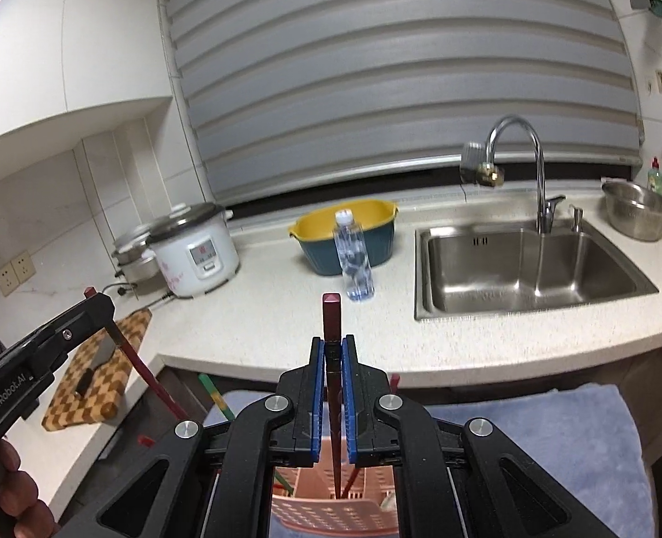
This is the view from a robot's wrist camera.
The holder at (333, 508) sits 183 mm from the camera.
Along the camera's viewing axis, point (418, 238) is 779 mm out.
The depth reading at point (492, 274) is 789 mm.
